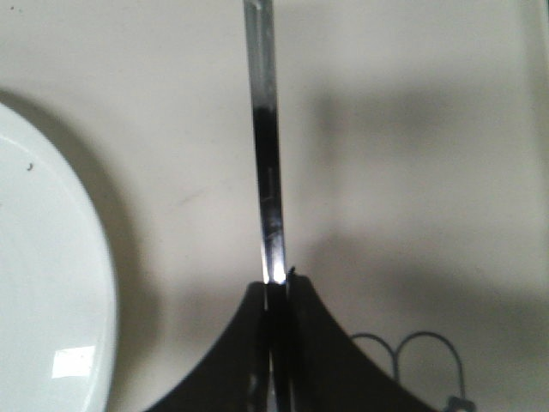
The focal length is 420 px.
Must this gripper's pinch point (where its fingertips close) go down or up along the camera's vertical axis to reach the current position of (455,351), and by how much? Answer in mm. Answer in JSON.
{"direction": "down", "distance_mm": 24}

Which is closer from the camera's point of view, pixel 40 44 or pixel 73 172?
pixel 73 172

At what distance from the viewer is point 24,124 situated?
155 millimetres

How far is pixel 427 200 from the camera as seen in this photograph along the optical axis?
161 millimetres

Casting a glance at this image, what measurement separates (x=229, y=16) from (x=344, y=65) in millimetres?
53

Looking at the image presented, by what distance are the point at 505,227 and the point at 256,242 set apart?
0.304 feet

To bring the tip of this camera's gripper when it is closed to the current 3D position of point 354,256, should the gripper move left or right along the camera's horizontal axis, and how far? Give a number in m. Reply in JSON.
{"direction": "right", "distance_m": 0.028}

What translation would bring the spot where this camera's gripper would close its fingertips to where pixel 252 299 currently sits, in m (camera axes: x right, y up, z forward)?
(-0.008, 0.007, -0.016)

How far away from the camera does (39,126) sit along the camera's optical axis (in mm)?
176

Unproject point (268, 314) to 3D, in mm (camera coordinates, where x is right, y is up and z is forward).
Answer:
(-1, -28, 99)

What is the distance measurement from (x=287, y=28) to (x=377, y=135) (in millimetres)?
58

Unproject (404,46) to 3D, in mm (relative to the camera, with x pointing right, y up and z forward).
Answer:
(53, 60, 170)

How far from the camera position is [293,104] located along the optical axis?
170 millimetres

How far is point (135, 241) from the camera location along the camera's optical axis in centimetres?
16.7

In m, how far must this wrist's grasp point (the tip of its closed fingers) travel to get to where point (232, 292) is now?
0.049

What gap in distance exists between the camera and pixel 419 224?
16.0 centimetres

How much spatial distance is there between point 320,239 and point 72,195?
9.2 centimetres

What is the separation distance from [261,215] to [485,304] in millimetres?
92

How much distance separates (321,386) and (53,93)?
16.5 cm

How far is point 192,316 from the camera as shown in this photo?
0.530 feet

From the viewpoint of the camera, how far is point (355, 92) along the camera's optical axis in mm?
169

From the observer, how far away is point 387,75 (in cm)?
16.9

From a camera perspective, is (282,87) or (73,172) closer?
(73,172)

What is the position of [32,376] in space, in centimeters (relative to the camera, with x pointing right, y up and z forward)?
(-9.2, -6.9, 16.4)
